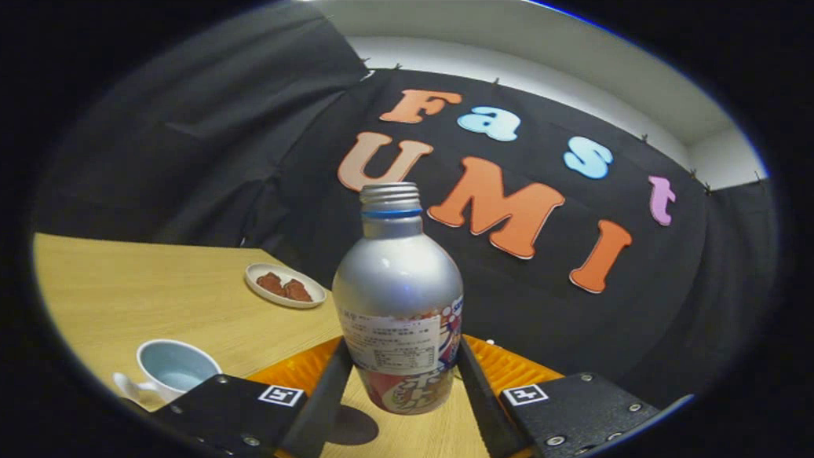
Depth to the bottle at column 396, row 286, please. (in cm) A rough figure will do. roughly 10 centimeters
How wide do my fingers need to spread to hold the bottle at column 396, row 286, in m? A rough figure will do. roughly 0.06 meters
